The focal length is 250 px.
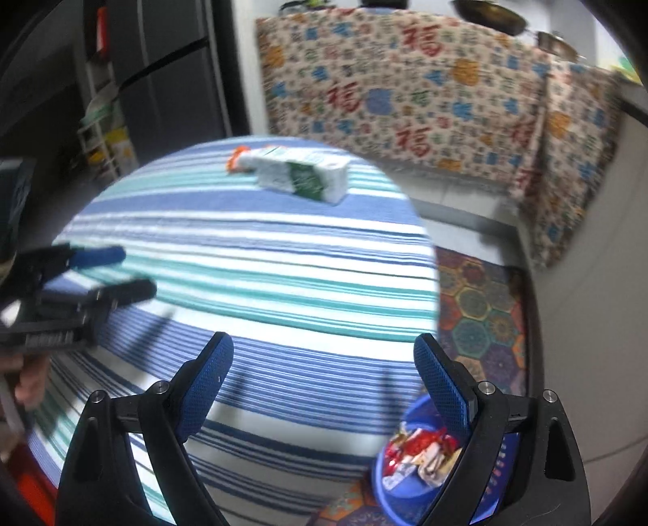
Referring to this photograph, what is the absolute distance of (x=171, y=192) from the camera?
328 millimetres

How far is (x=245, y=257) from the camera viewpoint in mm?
224

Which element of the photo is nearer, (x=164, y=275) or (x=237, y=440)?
(x=237, y=440)

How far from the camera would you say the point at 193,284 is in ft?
0.67

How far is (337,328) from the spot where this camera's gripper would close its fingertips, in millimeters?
44

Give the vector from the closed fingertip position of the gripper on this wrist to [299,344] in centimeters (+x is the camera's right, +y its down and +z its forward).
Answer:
(-1.6, 1.6, 3.5)

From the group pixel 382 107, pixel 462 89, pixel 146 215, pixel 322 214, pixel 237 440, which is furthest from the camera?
pixel 382 107

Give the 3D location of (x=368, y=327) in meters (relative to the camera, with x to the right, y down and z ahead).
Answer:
(0.033, 0.043, 0.171)

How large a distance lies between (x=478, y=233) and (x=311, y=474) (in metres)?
1.07

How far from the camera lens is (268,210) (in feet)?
0.90

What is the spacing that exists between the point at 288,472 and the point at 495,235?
3.567 feet

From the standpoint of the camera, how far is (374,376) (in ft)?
0.48

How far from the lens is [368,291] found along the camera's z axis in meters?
0.19

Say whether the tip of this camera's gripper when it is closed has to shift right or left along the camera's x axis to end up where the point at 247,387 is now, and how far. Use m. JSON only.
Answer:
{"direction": "left", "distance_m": 0.049}

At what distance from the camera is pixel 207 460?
0.347 ft

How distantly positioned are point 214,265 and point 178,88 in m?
1.07

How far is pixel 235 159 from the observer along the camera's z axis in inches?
13.23

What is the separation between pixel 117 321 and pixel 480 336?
80.0 centimetres

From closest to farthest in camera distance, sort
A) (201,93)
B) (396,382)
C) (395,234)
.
1. (396,382)
2. (395,234)
3. (201,93)

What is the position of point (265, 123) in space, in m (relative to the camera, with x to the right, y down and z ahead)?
(-0.215, -0.555, 0.824)

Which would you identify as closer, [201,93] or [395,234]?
[395,234]

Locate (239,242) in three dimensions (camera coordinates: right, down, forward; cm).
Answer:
(-8.1, -2.5, 23.8)

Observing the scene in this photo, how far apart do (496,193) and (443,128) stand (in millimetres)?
318

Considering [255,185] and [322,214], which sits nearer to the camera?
[322,214]

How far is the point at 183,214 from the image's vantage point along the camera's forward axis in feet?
0.92

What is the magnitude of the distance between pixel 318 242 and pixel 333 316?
3.22 inches

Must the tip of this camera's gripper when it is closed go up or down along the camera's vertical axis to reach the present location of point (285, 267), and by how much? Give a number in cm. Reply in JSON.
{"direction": "up", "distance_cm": 3.7}
